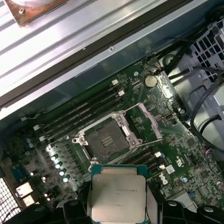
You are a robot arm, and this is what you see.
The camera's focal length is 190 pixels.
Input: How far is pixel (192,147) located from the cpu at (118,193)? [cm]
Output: 21.9
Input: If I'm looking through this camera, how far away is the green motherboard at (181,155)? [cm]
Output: 32.6
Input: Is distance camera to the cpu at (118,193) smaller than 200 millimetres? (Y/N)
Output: Y
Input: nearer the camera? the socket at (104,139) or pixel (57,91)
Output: pixel (57,91)
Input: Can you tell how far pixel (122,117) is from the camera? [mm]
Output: 319
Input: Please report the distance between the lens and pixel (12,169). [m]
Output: 0.314
